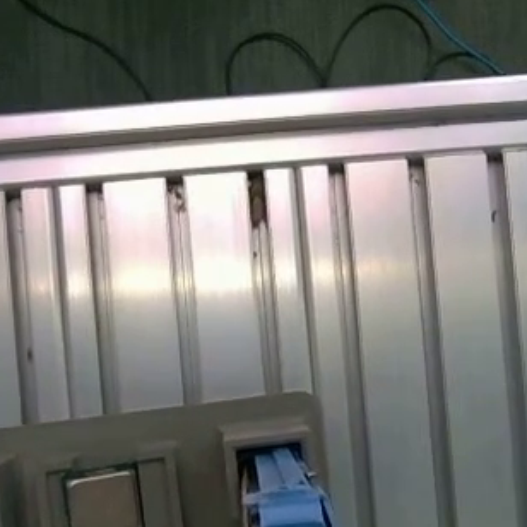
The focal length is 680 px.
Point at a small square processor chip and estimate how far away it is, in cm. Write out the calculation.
Position in the image: (101, 505)
Opposite edges: (68, 512), (139, 503)
Apparent span = sqrt((139 - 68)^2 + (512 - 503)^2) = 72 px
Physical span: about 3.3 cm
Depth = focal length * physical span / apparent span = 680 * 3.3 / 72 = 31.2 cm
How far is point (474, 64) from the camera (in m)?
1.191
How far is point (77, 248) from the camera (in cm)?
33.4
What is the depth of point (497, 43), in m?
1.193
